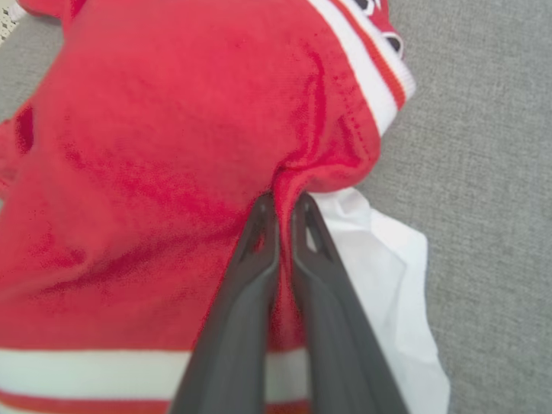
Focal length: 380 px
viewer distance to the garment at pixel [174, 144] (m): 0.099
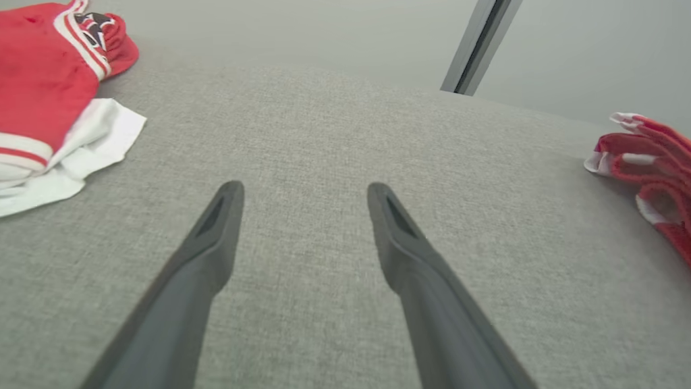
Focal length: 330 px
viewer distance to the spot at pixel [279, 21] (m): 0.563
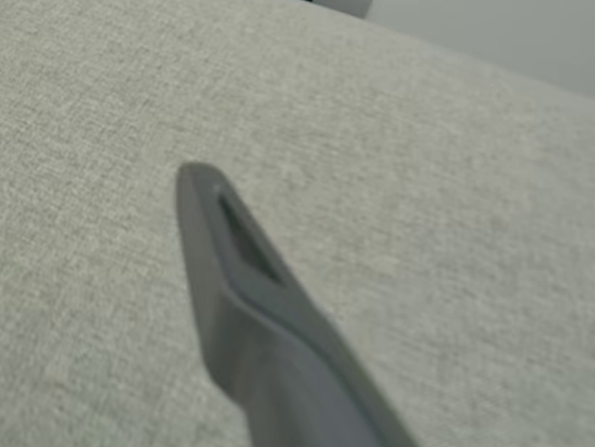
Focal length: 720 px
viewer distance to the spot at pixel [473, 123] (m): 0.246
